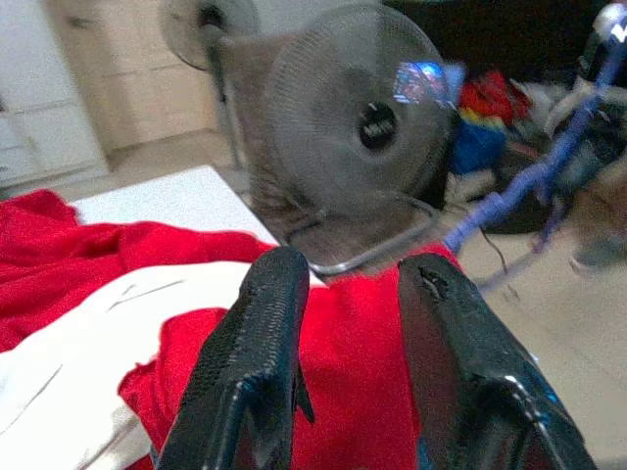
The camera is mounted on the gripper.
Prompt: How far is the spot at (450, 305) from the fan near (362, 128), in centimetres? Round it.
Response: Roughly 84 centimetres.

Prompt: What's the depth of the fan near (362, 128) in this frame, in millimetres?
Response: That's 868 millimetres.

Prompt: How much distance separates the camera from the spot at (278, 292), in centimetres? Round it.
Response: I'd say 7 centimetres.

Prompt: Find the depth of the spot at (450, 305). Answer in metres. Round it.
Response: Looks like 0.07 metres.

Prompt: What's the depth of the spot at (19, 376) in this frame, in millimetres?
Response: Roughly 315 millimetres.

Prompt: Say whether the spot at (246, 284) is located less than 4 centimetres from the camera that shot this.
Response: no

